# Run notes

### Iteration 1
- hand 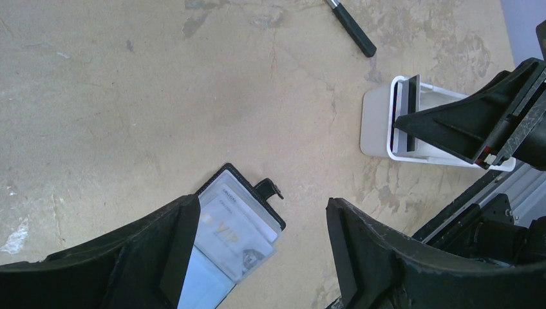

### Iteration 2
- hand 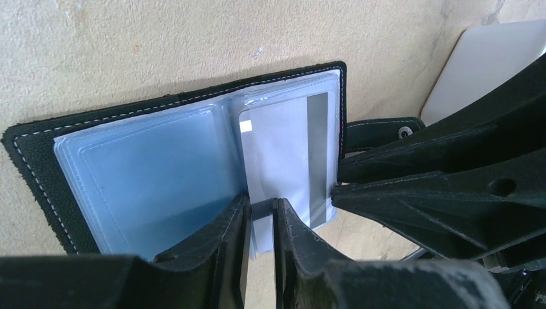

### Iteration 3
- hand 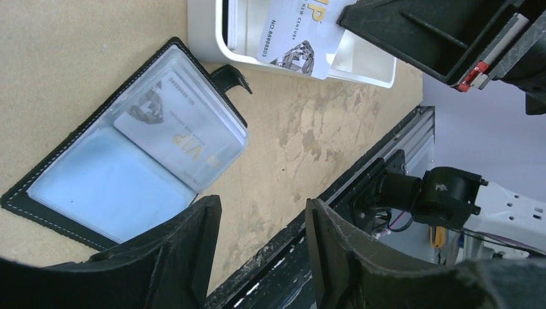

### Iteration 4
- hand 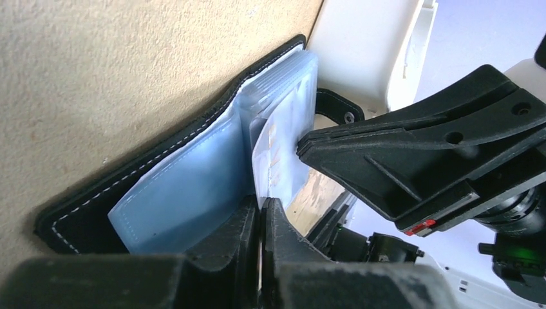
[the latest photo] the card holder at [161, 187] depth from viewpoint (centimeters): 9.7
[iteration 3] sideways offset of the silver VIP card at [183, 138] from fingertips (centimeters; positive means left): 6.3
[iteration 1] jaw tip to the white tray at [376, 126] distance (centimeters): 24.5
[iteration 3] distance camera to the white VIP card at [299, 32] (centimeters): 18.7
